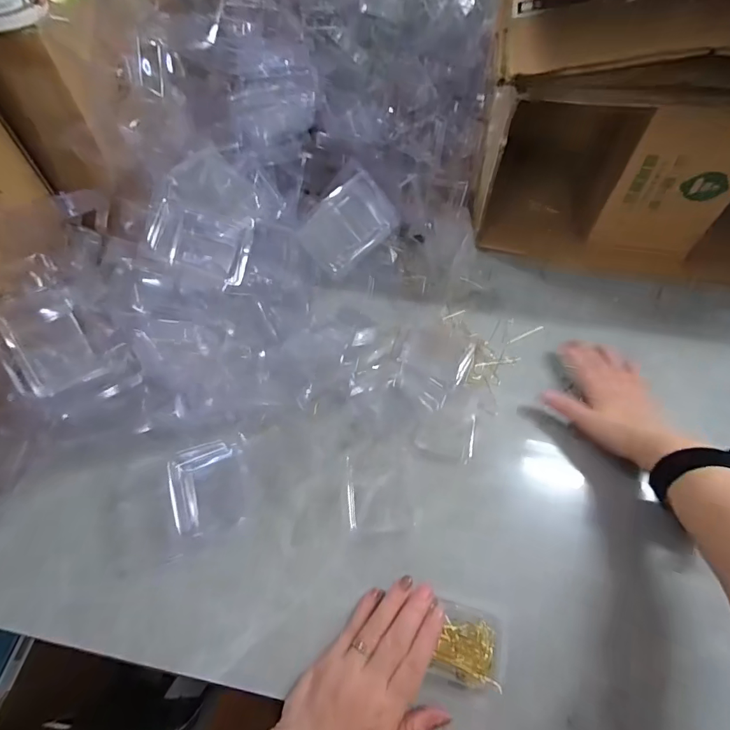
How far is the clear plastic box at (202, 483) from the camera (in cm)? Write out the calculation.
Edges: (208, 442), (207, 534)
Real size ≈ 8.7 cm
Size in pixels = √((208 - 207)² + (534 - 442)²) = 92 px
Focal length ≈ 430 px
Depth = focal length × real size / size in pixels = 430 × 8.7 / 92 = 40.7 cm
